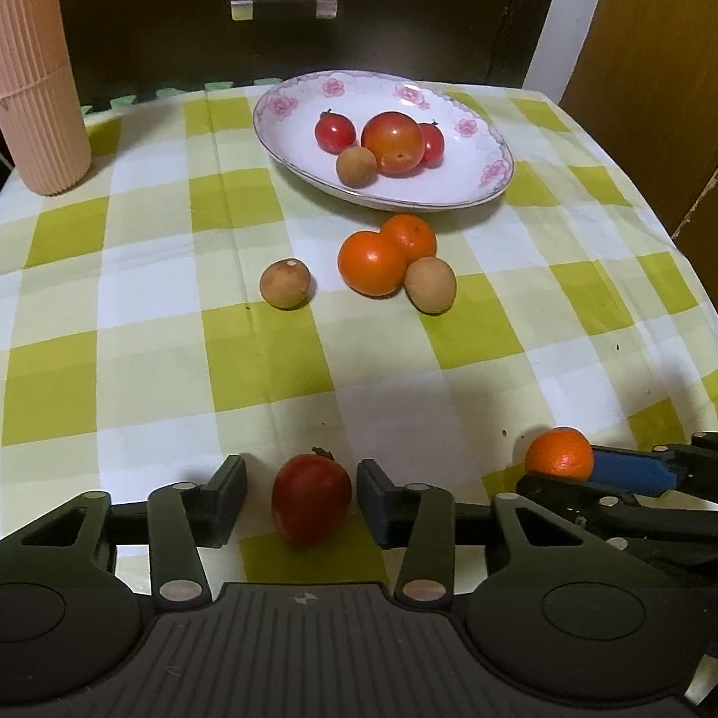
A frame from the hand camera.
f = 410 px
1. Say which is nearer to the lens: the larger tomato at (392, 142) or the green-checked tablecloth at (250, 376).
green-checked tablecloth
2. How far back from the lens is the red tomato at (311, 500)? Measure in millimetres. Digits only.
136
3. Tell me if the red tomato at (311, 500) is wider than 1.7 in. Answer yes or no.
no
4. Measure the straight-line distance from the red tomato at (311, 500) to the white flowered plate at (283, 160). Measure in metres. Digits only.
0.178
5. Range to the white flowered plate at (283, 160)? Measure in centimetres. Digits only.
20.9
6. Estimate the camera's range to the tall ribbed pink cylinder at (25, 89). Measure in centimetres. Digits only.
15.5
